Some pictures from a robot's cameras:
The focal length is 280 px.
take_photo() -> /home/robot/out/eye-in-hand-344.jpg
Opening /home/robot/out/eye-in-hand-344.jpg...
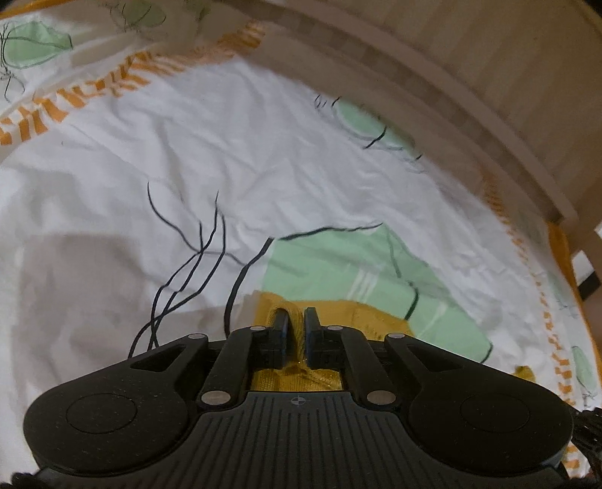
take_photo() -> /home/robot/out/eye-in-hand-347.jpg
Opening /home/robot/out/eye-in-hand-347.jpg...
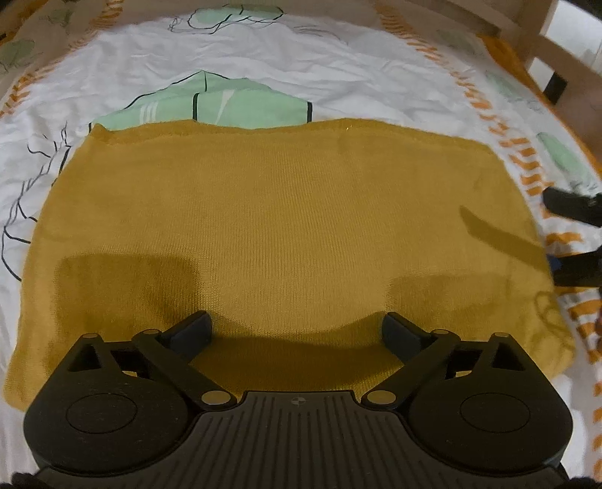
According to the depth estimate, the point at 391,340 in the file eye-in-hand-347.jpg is 0.120 m from the camera.
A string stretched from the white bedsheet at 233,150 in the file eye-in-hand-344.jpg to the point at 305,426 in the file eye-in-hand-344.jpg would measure 0.280 m.
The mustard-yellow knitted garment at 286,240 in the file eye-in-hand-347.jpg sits 0.162 m from the camera.
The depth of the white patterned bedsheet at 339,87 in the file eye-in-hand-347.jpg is 0.274 m.
